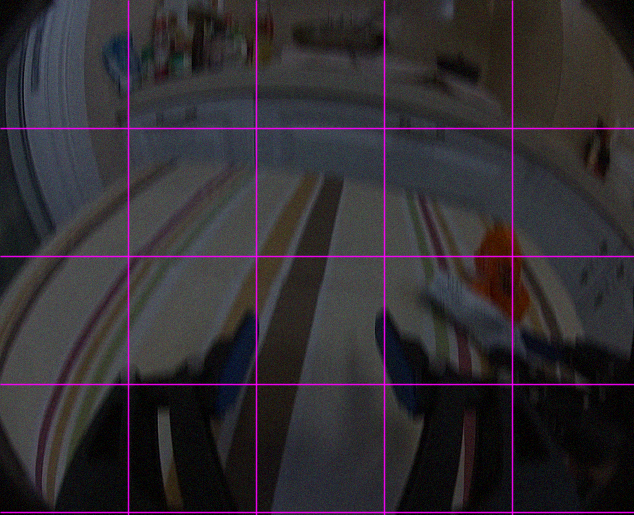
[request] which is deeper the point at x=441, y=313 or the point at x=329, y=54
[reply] point at x=329, y=54
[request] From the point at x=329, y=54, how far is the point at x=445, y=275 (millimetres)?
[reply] 667
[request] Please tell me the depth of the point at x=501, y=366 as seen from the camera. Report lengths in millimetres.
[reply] 130
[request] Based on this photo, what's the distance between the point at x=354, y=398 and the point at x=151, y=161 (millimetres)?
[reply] 719
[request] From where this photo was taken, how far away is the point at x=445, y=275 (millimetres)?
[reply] 182
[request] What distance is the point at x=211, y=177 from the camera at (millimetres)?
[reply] 347
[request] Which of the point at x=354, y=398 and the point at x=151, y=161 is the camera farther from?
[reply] point at x=151, y=161
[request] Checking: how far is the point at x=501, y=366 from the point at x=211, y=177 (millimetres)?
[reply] 428
